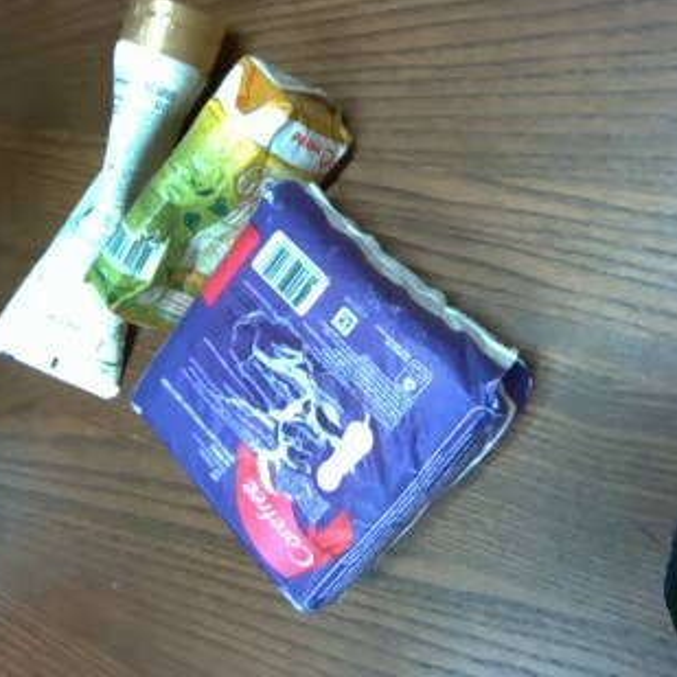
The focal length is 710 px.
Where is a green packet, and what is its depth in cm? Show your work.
Pixel: (266, 136)
Edges: (103, 297), (312, 88)
Size in pixels = sqrt((312 - 103)^2 + (297 - 88)^2) = 296 px
Physical size ≈ 13.2 cm
Distance from the camera = focal length * physical size / size in pixels = 710 * 13.2 / 296 = 31.7 cm
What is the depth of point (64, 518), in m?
0.41
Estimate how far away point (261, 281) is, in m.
0.29
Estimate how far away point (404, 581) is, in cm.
31.2
